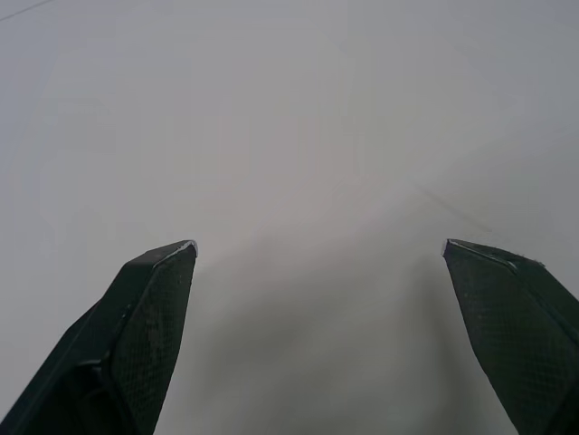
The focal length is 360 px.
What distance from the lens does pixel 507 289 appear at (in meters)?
0.071

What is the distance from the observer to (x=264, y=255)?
0.130 metres

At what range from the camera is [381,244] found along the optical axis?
0.126m

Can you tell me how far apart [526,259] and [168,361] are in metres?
0.079

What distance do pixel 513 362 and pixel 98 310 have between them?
3.12 inches

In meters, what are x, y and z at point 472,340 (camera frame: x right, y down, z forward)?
(0.044, 0.030, 0.084)

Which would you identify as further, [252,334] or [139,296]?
[252,334]

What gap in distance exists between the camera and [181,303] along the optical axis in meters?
0.086

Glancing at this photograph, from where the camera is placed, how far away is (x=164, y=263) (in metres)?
0.075

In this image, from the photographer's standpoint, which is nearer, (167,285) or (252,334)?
(167,285)

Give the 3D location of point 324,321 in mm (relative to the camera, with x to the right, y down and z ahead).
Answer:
(11, 33, 113)

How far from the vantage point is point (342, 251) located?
0.127 meters

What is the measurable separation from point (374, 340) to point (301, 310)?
0.025 m

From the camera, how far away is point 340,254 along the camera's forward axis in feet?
0.415

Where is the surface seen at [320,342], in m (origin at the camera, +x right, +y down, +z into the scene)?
(0.010, 0.038, 0.109)

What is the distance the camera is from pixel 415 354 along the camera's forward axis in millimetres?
99

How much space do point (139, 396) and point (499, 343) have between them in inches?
2.83

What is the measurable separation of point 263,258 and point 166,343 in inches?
2.28

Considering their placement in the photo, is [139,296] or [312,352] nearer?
[139,296]

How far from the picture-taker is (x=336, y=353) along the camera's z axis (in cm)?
10.6
